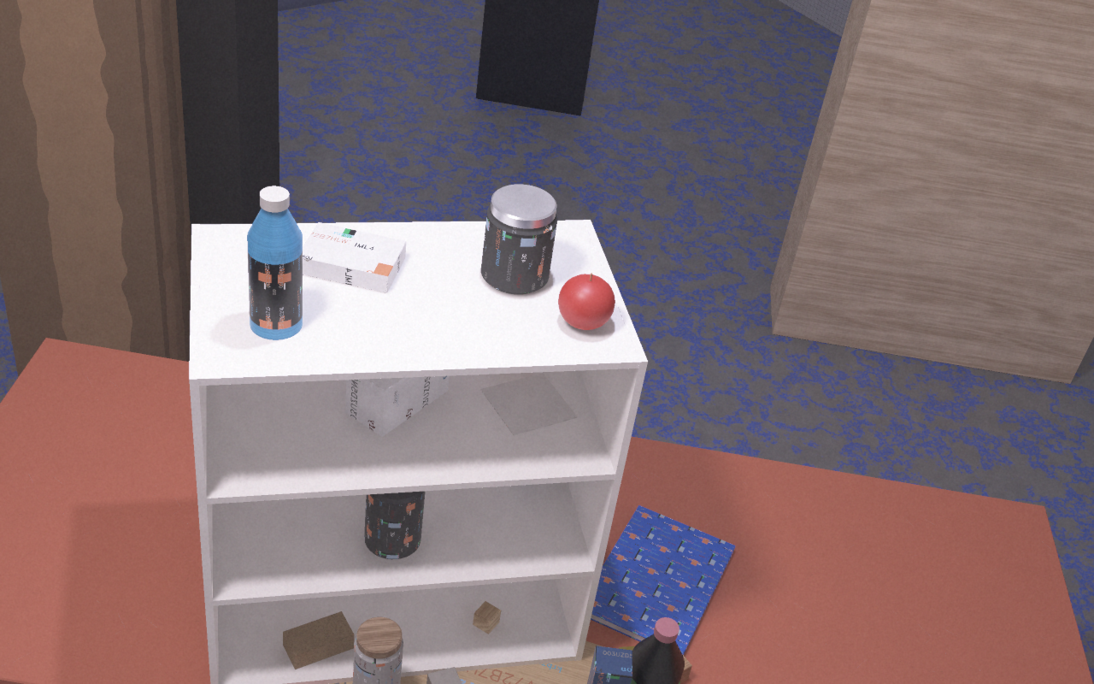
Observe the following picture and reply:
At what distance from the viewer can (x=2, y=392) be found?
9.817 feet

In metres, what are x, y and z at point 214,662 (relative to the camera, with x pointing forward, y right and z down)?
(1.630, -0.427, 0.411)

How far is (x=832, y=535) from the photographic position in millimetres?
2043

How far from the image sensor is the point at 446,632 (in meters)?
1.785

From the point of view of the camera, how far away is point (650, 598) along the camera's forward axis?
1.877 metres

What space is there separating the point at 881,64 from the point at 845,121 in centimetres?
16.8

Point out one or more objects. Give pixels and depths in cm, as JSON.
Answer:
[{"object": "bottle", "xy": [275, 268], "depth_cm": 133.8}, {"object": "box", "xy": [318, 639], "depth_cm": 171.0}]

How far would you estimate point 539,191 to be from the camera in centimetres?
149.9

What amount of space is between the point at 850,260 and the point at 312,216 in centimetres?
154.2

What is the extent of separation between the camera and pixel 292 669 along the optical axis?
5.595 ft

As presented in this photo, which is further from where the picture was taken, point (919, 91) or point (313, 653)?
point (919, 91)

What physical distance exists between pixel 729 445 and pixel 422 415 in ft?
5.523

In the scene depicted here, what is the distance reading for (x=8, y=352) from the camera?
310.1cm

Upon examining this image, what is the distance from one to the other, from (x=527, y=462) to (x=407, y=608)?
387 millimetres

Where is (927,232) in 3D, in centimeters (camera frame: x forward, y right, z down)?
(328.2, 98.5, -28.4)

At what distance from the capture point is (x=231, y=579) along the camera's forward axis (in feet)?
5.202

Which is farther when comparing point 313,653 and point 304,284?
point 313,653

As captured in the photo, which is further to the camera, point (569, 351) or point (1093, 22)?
point (1093, 22)
